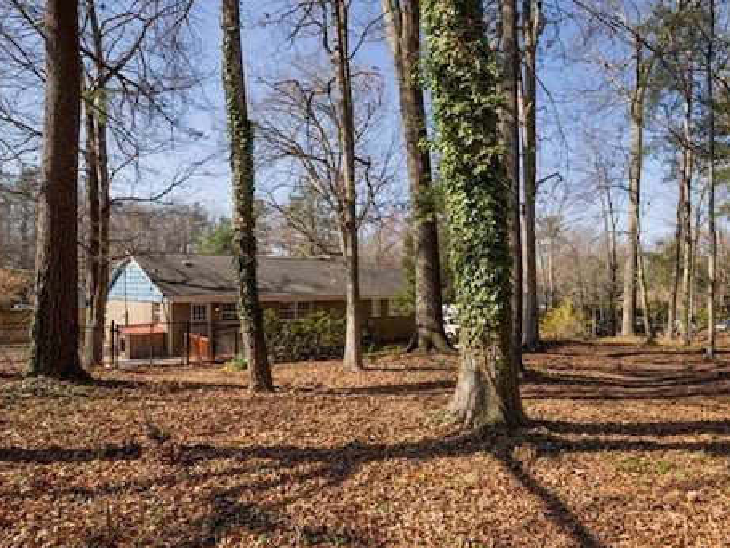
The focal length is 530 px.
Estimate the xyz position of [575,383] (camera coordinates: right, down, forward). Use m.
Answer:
(3.35, 1.75, 8.43)

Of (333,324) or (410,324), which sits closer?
(333,324)

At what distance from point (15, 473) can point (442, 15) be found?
18.4 ft

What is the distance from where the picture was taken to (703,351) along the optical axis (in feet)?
44.5

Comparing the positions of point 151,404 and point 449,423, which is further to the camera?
point 151,404

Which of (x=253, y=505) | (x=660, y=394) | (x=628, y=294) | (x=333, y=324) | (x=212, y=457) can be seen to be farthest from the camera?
(x=628, y=294)

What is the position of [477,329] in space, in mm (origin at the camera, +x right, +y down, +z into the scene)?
(1123, 552, 5283)

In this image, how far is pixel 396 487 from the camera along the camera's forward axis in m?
4.03

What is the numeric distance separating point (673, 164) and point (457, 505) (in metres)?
18.7

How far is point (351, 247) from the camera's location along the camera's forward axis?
10.7 meters

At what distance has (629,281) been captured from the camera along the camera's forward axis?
18.4 m

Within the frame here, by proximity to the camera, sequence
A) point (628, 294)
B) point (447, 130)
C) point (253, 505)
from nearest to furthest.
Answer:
point (253, 505) → point (447, 130) → point (628, 294)

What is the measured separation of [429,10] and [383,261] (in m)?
28.6

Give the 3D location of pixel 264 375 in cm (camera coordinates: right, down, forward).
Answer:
(-143, 146, 762)

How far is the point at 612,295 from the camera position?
29843mm

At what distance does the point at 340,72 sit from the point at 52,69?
476 centimetres

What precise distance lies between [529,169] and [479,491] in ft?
37.1

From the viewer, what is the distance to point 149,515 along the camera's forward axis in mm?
3506

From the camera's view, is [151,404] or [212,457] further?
[151,404]

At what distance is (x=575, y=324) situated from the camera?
1858cm

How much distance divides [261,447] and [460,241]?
2786 millimetres

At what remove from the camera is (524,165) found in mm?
13887

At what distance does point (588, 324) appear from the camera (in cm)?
1960
